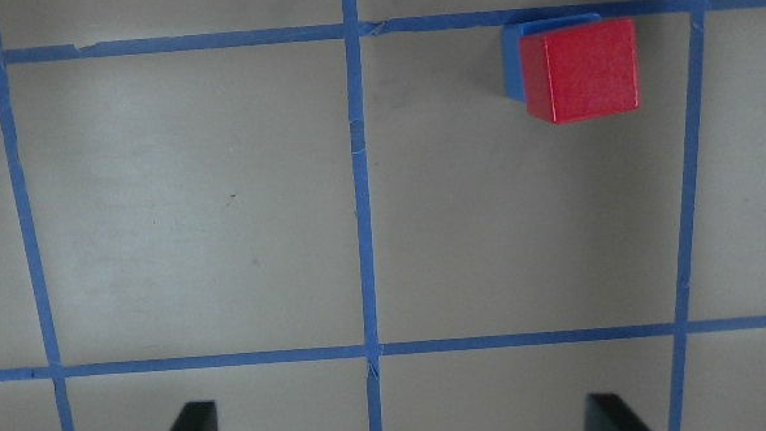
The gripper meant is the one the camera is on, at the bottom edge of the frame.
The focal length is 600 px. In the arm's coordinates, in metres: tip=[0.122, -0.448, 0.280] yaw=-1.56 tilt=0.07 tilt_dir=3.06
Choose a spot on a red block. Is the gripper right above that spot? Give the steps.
Red block: at (579, 68)
Where the gripper would land: (372, 209)
Offset right in the picture ≈ 0.111 m
Offset up in the picture ≈ 0.095 m
Picture right, in the arm's axes = (cos(yaw), sin(yaw)) = (cos(-1.56), sin(-1.56)) = (0.011, -1.000)
Picture up, in the arm's axes = (-sin(yaw), cos(yaw)) = (1.000, 0.011)
Move = offset right × picture right + offset up × picture up = 0.111 × (0.011, -1.000) + 0.095 × (1.000, 0.011) = (0.096, -0.110) m
Goal = tip + move = (0.122, -0.448) + (0.096, -0.110) = (0.218, -0.558) m
Length of the move = √(0.096² + (-0.110)²) = 0.146 m
Lined up (within 0.02 m)? 0.146 ≥ 0.02, so no
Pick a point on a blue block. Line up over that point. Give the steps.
Blue block: at (510, 39)
Where the gripper would land: (372, 209)
Offset right in the picture ≈ 0.090 m
Offset up in the picture ≈ 0.117 m
Picture right, in the arm's axes = (cos(yaw), sin(yaw)) = (cos(-1.56), sin(-1.56)) = (0.011, -1.000)
Picture up, in the arm's axes = (-sin(yaw), cos(yaw)) = (1.000, 0.011)
Move = offset right × picture right + offset up × picture up = 0.090 × (0.011, -1.000) + 0.117 × (1.000, 0.011) = (0.118, -0.089) m
Goal = tip + move = (0.122, -0.448) + (0.118, -0.089) = (0.240, -0.537) m
Length of the move = √(0.118² + (-0.089)²) = 0.148 m
Lined up before moving (within 0.02 m)? 0.148 ≥ 0.02, so no
